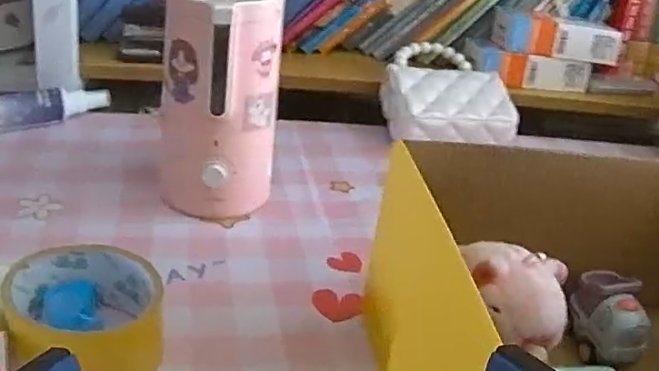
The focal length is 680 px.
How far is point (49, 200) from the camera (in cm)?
50.2
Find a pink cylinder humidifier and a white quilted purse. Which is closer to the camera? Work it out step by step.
Pink cylinder humidifier: at (220, 138), depth: about 47.0 cm
White quilted purse: at (453, 105), depth: about 62.7 cm
Compare the depths: 47.0 < 62.7
Closer: pink cylinder humidifier
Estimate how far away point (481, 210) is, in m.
0.388
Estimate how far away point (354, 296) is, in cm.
43.6
